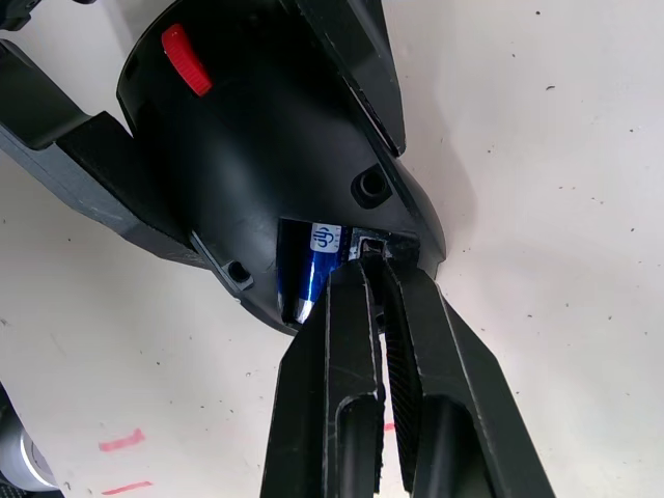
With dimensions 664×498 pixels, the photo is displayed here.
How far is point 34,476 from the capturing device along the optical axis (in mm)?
279

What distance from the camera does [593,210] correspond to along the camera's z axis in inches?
4.26

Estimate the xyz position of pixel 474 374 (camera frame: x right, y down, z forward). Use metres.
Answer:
(0.022, 0.020, 0.063)

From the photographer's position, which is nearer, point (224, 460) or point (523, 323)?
point (523, 323)

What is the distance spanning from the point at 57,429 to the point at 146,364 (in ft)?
0.172

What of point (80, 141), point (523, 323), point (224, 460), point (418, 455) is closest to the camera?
point (418, 455)

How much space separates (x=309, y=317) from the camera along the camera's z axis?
0.252 ft

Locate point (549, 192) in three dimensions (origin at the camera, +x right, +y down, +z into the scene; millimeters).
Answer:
(59, -14, 109)

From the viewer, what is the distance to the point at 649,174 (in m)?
0.104

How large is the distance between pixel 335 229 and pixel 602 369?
0.091m

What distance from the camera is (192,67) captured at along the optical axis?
0.304ft

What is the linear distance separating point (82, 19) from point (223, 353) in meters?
0.111

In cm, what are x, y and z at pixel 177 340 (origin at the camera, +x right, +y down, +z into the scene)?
(-5.3, 3.3, 13.8)

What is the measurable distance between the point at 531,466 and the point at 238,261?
0.256 ft

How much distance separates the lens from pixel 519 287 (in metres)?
0.117

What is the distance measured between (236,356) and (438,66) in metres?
0.109

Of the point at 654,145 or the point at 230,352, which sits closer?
the point at 654,145

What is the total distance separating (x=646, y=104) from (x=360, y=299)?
0.089 metres

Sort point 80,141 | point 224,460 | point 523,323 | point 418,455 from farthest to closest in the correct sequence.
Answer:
1. point 224,460
2. point 523,323
3. point 80,141
4. point 418,455

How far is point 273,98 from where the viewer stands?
0.309 ft

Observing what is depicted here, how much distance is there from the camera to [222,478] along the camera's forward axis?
0.497 ft

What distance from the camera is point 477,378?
62 millimetres

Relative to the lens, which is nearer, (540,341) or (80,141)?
(80,141)
